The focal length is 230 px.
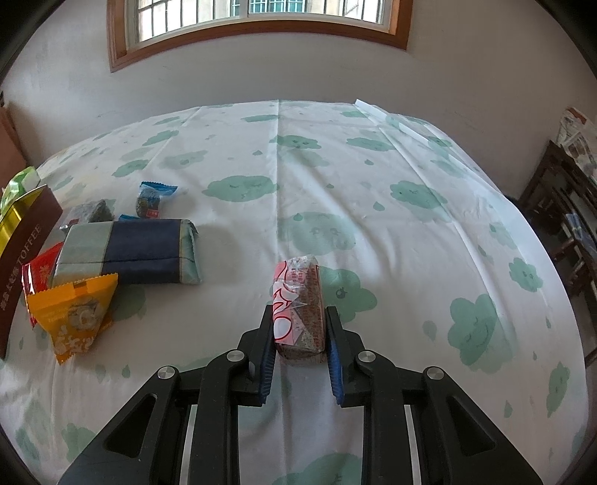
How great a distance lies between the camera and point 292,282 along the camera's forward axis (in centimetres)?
11.1

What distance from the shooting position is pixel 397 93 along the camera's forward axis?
0.884 m

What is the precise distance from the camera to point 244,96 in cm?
92.0

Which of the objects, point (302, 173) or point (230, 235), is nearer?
point (230, 235)

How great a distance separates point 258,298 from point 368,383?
0.292ft

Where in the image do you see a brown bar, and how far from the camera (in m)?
(300,302), 0.104 m

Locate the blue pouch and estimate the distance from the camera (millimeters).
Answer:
[129,252], 127 millimeters

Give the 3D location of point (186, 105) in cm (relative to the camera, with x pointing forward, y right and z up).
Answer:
(91.0, -59.2, 76.8)

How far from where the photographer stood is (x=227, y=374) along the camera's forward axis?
0.067m

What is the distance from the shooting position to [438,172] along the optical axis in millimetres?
264

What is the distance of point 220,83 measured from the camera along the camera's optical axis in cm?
84.7

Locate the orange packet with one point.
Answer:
[73, 310]

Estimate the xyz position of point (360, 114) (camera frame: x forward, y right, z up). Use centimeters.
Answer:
(39.7, 12.5, 28.2)

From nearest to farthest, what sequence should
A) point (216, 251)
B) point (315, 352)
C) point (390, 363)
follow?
point (390, 363) < point (315, 352) < point (216, 251)

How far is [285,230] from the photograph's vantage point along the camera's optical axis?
0.177 meters

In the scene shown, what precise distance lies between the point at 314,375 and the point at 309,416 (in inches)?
0.94

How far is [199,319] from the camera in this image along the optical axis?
0.420 feet

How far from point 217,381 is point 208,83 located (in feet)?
4.085

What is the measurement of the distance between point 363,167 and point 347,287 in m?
0.164

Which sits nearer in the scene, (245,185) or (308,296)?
(308,296)
